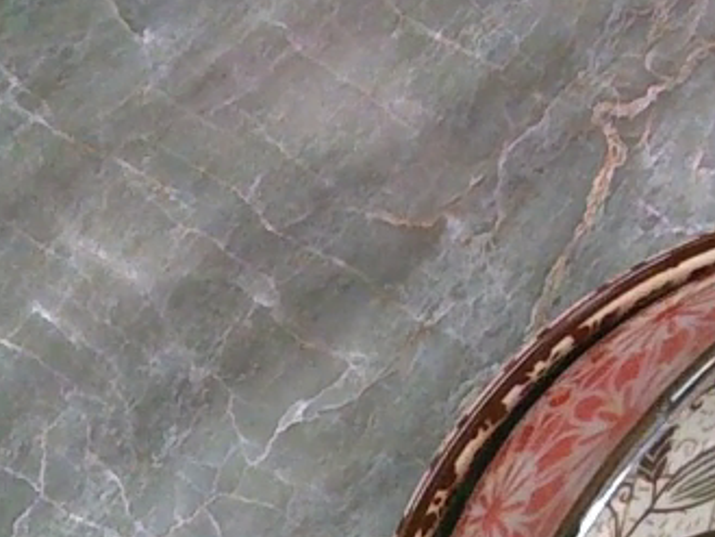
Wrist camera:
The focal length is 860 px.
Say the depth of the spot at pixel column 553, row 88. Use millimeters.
151 mm
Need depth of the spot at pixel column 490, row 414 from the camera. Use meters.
0.095 m
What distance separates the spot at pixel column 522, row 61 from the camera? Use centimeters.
15.1 cm
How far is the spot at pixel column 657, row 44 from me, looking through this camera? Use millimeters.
153 mm
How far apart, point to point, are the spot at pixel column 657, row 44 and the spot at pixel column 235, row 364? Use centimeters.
9.5 cm
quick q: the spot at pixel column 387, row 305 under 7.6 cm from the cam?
no
